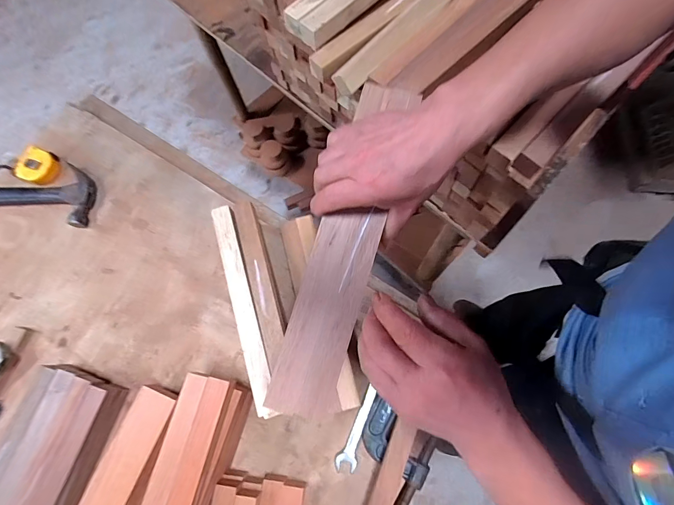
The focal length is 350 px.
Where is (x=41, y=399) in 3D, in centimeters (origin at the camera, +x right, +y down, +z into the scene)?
(-44.7, 22.4, 54.2)

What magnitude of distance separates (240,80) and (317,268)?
107.9 cm

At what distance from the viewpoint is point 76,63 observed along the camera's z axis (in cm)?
177.8

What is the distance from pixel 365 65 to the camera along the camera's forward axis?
0.512 meters

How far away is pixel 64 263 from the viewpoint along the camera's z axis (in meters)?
0.659

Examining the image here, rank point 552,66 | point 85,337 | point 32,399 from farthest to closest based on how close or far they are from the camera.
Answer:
point 85,337
point 32,399
point 552,66

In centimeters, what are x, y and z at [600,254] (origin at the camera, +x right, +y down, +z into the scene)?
(38.3, 0.4, 50.2)

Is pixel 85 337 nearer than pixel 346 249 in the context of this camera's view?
No

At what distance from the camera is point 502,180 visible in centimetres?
46.0

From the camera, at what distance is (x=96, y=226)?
2.216 ft

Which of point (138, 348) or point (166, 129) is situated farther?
point (166, 129)

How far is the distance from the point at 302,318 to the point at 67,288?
21.86 inches

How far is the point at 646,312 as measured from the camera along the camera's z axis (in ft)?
0.864

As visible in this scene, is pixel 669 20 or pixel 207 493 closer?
pixel 669 20

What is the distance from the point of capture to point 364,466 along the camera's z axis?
528 millimetres

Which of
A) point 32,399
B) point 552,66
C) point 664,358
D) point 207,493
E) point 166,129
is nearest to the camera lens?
point 664,358

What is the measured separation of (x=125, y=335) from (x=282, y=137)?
2.725 feet

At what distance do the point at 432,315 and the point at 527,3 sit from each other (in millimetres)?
477

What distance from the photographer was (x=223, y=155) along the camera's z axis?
1.541m

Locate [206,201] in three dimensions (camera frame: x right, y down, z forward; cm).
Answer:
(-24.8, -9.7, 67.9)

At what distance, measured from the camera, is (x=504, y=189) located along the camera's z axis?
47.3 centimetres

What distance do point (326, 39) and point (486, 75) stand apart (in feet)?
1.041

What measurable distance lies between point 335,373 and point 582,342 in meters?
0.274
